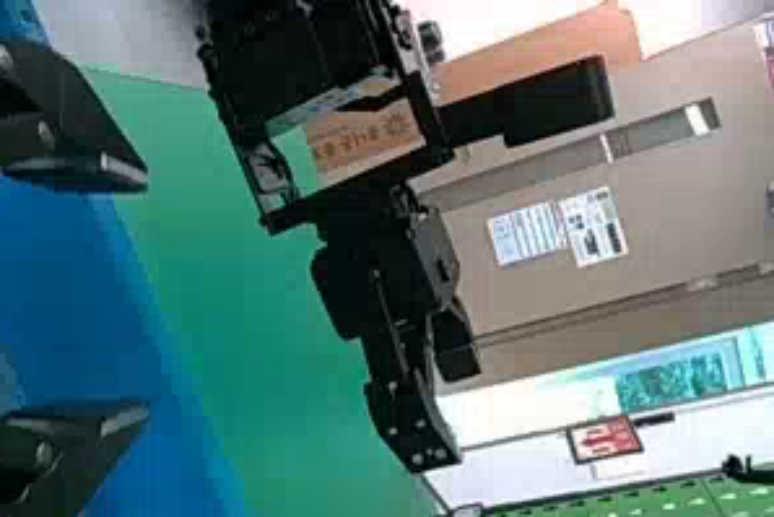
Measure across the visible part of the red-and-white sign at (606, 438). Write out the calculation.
Actual size: about 16.2 cm
Edges: (573, 446), (634, 433)
Size in pixels = sqrt((634 - 573)^2 + (446 - 433)^2) = 62 px
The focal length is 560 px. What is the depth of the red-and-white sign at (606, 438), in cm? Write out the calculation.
Distance = focal length * actual size / size in pixels = 560 * 16.2 / 62 = 146.3 cm
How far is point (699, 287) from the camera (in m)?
2.368
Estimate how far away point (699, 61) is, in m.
2.201
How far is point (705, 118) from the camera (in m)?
2.725
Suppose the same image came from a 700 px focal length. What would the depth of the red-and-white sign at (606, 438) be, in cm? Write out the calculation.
Distance = focal length * actual size / size in pixels = 700 * 16.2 / 62 = 182.9 cm
